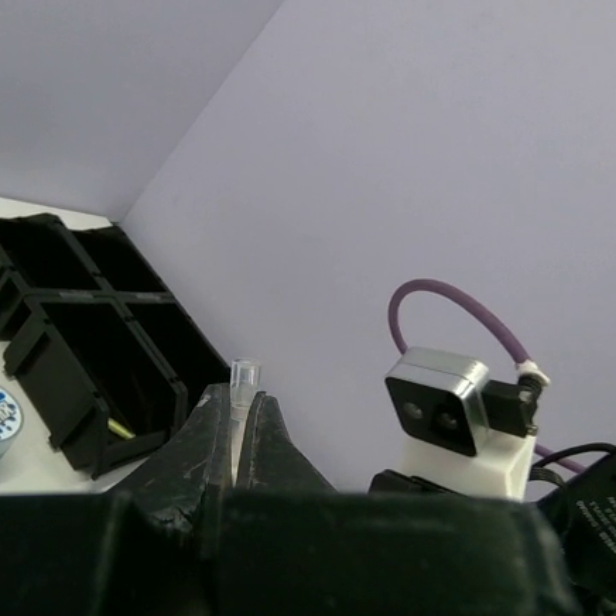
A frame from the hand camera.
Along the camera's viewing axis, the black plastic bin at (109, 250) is 77 cm out.
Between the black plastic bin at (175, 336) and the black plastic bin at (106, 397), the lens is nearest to the black plastic bin at (106, 397).
